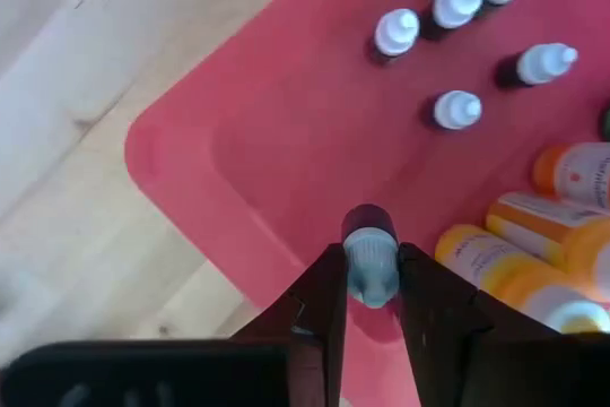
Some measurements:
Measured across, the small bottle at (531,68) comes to 0.017m.
